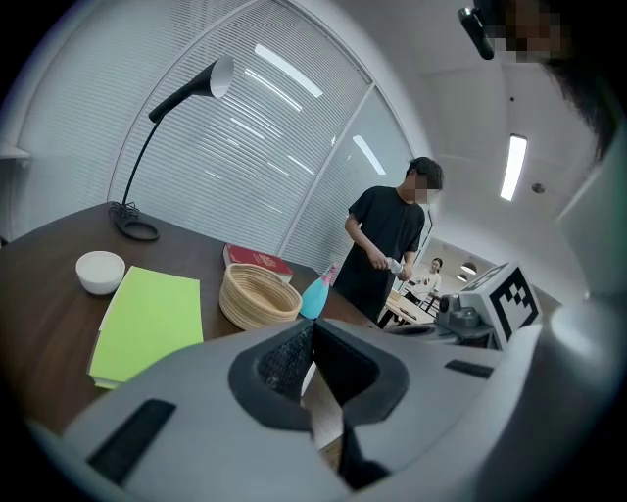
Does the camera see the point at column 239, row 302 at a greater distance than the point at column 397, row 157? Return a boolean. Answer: False
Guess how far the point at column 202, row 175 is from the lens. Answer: I'd say 56.8 cm.
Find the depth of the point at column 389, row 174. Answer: 128.9 cm.
